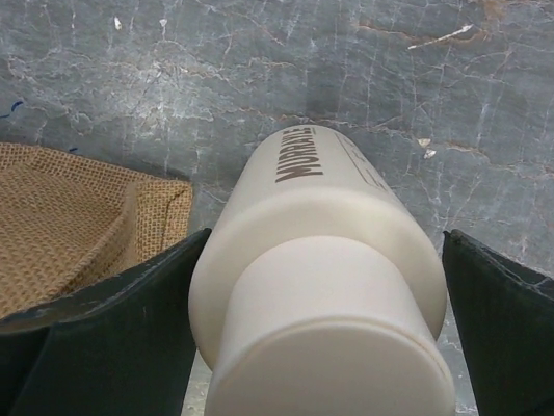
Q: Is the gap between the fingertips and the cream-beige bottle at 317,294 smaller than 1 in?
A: no
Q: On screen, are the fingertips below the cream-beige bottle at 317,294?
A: no
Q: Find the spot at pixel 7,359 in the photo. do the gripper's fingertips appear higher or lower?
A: higher
